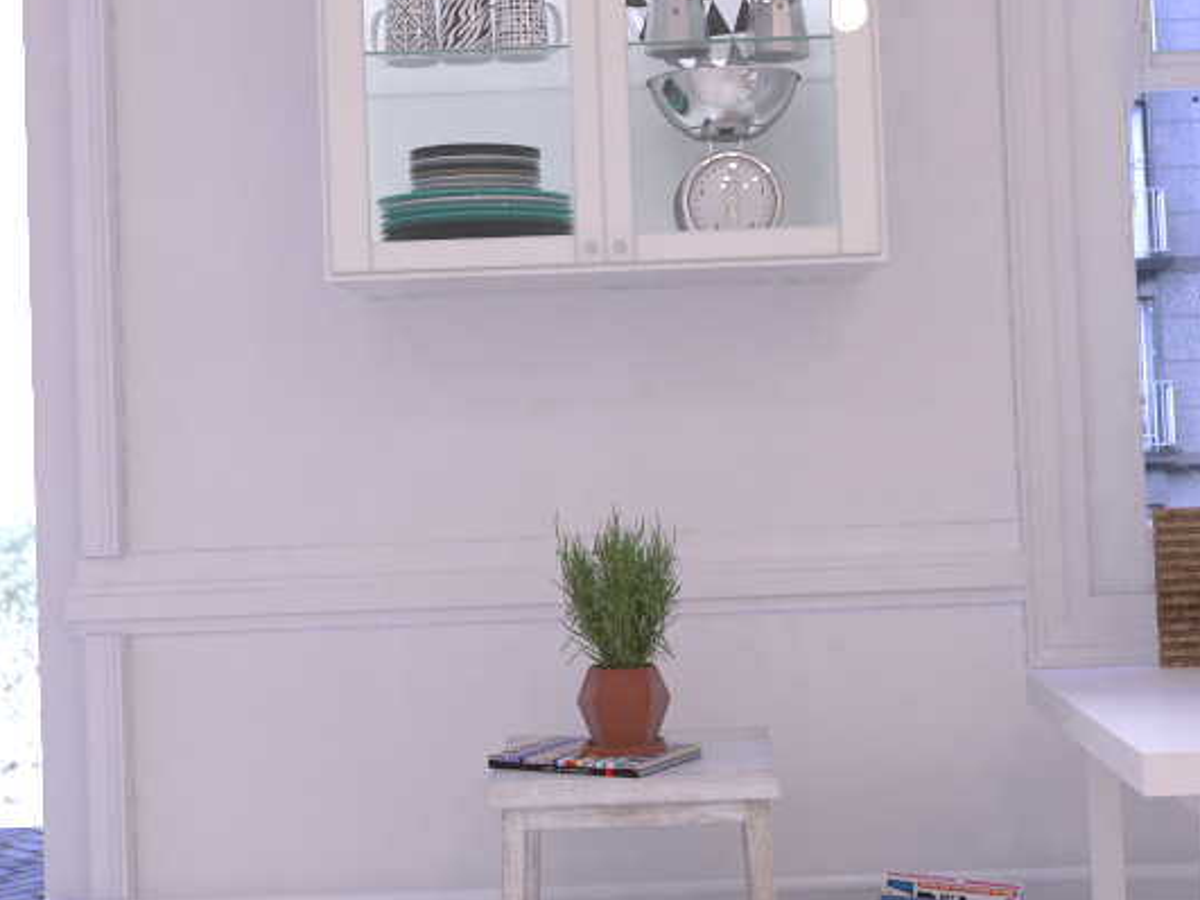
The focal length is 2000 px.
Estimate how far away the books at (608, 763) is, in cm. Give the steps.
Opposite edges: (497, 752), (691, 760)
True span ≈ 27.5 cm
Apparent span = sqrt((691 - 497)^2 + (760 - 752)^2) = 194 px
Distance from the camera = focal length * true span / apparent span = 2000 * 27.5 / 194 = 283.5 cm
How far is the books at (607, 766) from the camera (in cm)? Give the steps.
Opposite edges: (487, 759), (697, 759)
True span ≈ 29.7 cm
Apparent span = 697 - 487 = 210 px
Distance from the camera = focal length * true span / apparent span = 2000 * 29.7 / 210 = 282.9 cm
